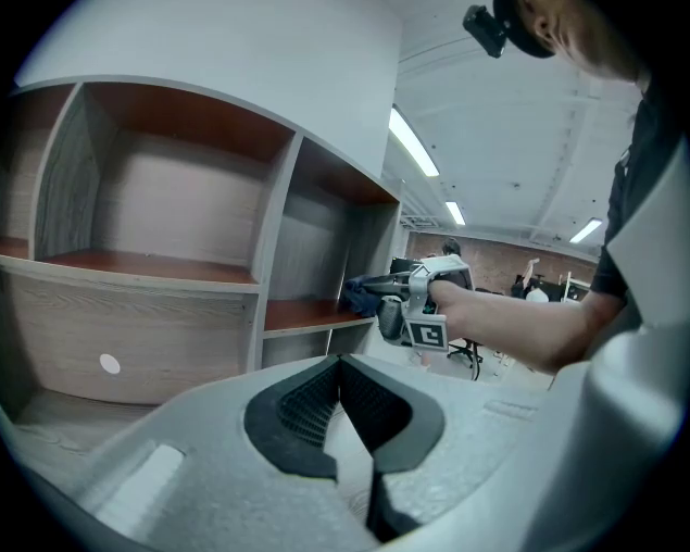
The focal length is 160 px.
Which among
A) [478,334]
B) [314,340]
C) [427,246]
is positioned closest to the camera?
[478,334]

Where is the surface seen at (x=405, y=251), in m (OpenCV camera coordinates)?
(2.139, -0.859, 5.546)

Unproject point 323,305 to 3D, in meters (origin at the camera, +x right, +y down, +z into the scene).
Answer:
(-0.051, 0.070, 0.377)

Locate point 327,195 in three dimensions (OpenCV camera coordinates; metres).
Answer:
(-0.041, -0.195, 0.369)

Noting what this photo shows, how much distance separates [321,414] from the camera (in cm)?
8.2

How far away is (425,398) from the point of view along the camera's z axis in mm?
59

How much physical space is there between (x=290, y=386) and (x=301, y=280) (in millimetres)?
323

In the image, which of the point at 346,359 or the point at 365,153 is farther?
the point at 365,153

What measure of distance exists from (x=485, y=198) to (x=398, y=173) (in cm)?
185.1

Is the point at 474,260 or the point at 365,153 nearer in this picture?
the point at 365,153

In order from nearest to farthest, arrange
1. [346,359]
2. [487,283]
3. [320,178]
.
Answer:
1. [346,359]
2. [320,178]
3. [487,283]

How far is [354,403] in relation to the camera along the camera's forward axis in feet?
0.285

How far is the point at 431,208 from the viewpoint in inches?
148.67

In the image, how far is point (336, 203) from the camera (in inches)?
15.47

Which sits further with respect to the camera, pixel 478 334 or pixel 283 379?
pixel 478 334

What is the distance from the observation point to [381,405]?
0.069 meters

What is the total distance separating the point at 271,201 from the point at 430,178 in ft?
10.465

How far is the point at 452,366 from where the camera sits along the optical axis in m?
2.099

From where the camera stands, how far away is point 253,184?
25.6 cm

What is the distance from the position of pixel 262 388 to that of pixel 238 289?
5.66 inches

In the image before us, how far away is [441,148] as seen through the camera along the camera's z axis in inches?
69.29

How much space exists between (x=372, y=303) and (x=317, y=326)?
0.357 feet

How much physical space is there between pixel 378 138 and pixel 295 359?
738 mm
